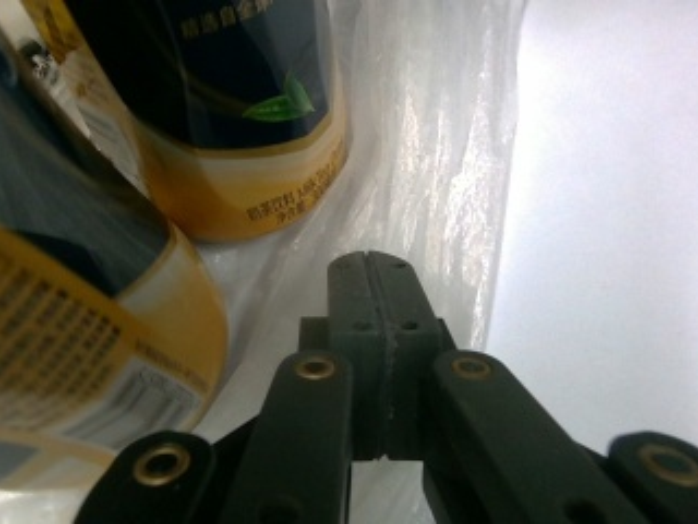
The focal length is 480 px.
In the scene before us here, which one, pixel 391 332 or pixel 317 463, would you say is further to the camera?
pixel 391 332

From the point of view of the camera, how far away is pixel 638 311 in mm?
147

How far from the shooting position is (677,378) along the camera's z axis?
142 mm

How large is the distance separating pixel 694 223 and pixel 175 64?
0.508 ft

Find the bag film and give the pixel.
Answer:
(426,164)

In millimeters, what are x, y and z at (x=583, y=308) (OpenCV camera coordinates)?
(72, 14, 149)

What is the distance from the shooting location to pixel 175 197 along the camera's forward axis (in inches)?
4.20

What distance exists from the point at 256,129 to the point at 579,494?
7.9 centimetres

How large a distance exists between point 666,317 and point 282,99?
130mm

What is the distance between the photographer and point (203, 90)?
0.083 meters

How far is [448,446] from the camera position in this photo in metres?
0.072

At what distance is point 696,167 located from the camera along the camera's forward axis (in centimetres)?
15.5

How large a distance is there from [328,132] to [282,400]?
0.069 m

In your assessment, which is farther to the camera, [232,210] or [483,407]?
[232,210]

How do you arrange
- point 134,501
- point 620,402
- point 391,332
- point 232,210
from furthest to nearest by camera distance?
point 620,402 → point 232,210 → point 391,332 → point 134,501

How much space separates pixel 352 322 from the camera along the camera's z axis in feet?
0.278

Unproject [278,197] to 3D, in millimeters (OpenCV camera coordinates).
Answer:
(-17, -15, 113)

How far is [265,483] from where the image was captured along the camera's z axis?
0.167ft
